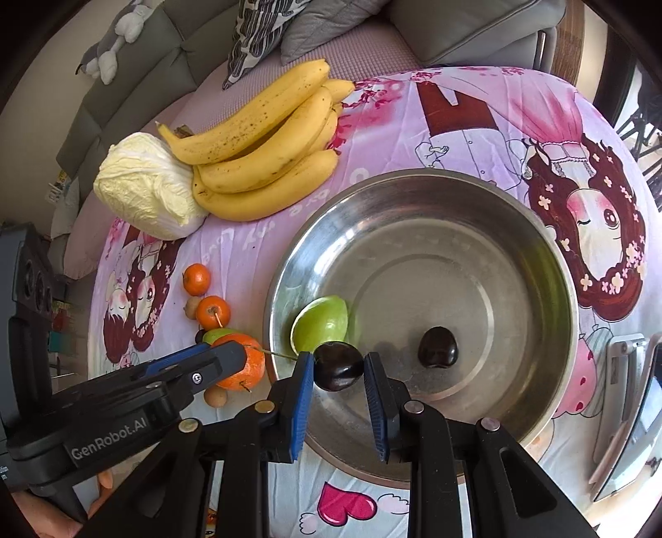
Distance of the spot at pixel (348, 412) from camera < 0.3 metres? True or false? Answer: True.
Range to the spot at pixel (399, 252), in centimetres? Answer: Roughly 20.2 centimetres from the viewpoint.
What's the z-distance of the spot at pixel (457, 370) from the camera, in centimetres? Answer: Maybe 16.8 centimetres.
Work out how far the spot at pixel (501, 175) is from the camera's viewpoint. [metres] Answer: Approximately 0.177 metres.
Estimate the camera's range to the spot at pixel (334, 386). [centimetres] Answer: Roughly 12.3 centimetres.
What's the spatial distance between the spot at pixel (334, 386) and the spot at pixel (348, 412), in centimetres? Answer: About 8.3 centimetres, straight-line.
